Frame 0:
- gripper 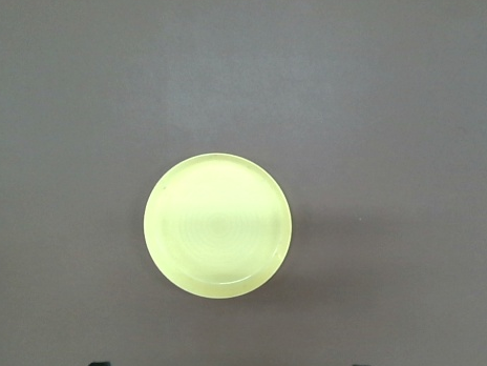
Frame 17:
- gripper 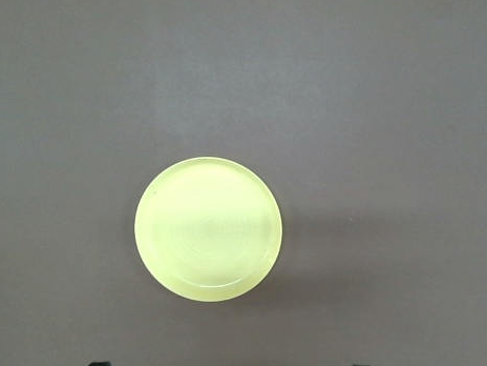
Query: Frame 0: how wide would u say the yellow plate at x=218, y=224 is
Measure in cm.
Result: The yellow plate at x=218, y=224 is approximately 18.8 cm in width.
